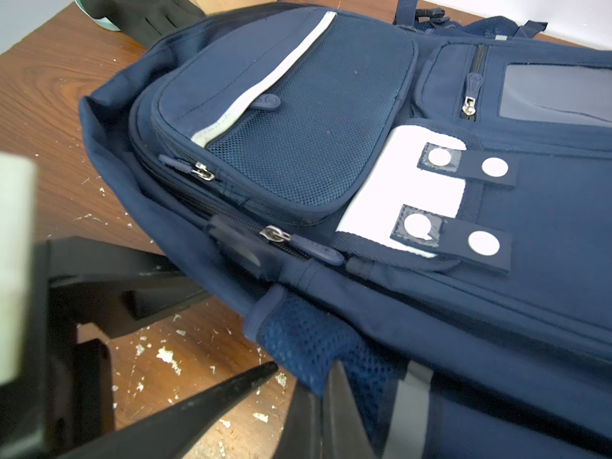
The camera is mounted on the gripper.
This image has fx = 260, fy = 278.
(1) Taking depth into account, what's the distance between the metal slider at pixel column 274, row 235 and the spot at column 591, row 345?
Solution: around 146 millimetres
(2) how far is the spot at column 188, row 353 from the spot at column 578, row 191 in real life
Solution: around 319 millimetres
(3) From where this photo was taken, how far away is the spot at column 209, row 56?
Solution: around 183 millimetres
